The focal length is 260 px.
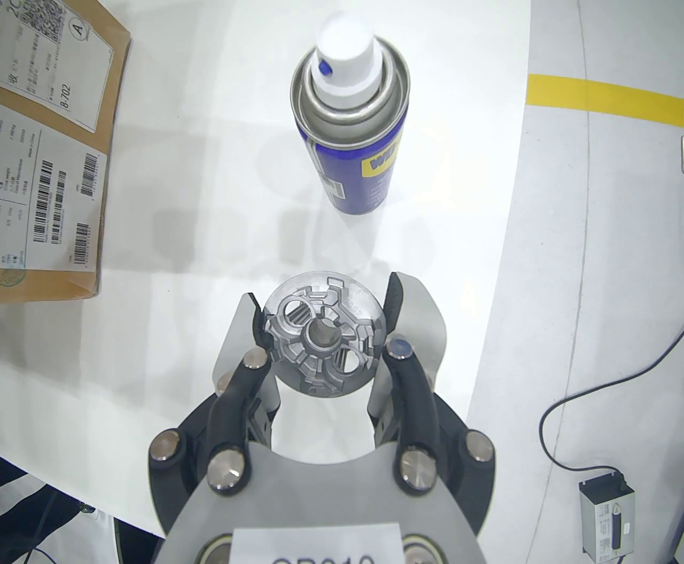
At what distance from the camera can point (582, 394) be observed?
25.98 inches

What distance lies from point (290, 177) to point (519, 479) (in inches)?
37.60

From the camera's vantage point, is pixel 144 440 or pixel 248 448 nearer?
pixel 248 448

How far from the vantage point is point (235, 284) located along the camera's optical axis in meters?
0.21

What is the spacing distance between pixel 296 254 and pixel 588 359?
87.6cm

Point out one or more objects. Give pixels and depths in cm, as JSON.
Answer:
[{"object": "round grey cast-metal disc", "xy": [320, 345], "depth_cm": 10.5}]

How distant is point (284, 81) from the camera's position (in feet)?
0.63

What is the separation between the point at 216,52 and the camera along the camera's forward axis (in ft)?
0.65

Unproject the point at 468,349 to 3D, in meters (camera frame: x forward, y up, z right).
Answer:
(0.187, -0.048, 0.098)

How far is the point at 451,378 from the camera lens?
0.621 feet

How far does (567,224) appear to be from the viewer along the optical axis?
0.67 metres

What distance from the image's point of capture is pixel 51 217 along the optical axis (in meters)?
0.17

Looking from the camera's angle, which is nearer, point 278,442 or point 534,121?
point 278,442

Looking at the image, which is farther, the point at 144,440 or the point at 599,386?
the point at 599,386

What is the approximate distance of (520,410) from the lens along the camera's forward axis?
0.68m

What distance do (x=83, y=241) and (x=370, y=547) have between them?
0.27 meters

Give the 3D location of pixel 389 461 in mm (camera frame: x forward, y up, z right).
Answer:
(67, -45, 14)

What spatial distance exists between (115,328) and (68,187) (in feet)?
0.39
